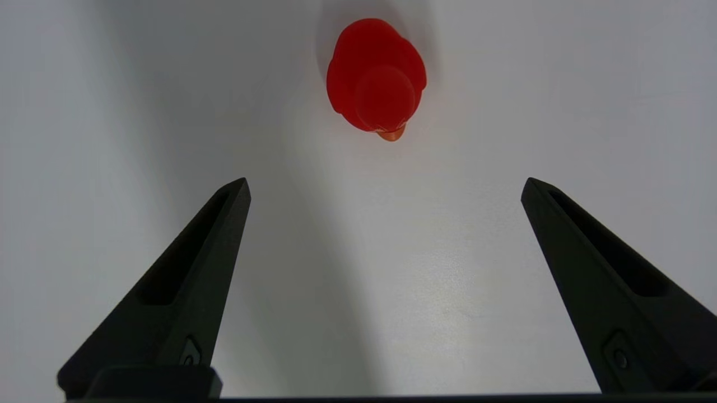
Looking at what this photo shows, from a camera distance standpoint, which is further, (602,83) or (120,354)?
(602,83)

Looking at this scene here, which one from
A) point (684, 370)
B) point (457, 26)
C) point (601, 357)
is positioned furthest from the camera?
point (457, 26)

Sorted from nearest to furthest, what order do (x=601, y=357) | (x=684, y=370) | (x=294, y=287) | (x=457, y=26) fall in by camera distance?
(x=684, y=370) < (x=601, y=357) < (x=457, y=26) < (x=294, y=287)

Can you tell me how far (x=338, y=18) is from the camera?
0.587 ft

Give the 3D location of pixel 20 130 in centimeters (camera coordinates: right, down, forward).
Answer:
(-18.1, -4.0, 18.9)

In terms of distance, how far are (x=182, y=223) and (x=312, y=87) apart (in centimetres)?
10.6

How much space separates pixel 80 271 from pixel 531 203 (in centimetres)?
24.3

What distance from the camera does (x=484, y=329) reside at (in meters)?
0.23

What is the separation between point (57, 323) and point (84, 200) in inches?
3.27

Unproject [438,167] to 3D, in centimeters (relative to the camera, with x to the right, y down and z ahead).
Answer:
(4.1, -2.1, 19.9)

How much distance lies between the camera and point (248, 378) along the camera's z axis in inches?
9.09

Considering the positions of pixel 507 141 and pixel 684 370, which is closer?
pixel 684 370

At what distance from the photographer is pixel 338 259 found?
0.21 meters

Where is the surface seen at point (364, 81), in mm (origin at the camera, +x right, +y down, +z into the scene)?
(0, -52, 149)

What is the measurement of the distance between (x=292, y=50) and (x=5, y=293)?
0.22 meters

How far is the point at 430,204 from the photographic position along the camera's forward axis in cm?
20.4

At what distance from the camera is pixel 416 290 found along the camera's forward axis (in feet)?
0.71

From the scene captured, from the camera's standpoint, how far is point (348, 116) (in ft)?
0.54

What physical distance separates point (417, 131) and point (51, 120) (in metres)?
0.19

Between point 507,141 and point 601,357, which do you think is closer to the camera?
point 601,357

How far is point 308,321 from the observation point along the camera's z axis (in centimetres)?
22.1

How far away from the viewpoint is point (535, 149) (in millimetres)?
198

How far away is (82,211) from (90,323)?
71 mm
